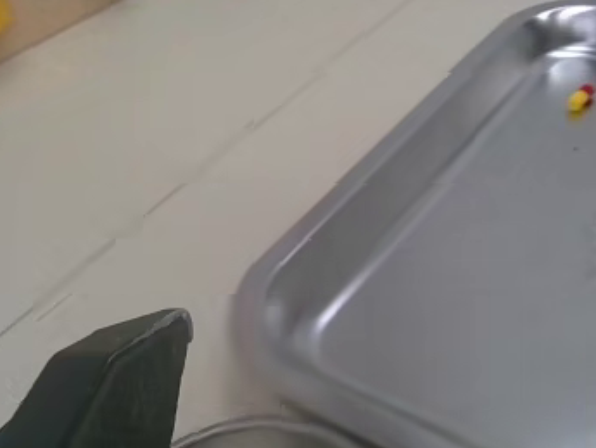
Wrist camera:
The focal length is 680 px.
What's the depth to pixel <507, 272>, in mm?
265 mm
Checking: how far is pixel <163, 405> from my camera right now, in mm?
91 mm
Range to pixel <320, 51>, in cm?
46.0 cm
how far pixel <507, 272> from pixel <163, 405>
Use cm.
20.1 cm
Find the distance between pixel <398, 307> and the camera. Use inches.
10.4 in
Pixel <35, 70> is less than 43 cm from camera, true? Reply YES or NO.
NO
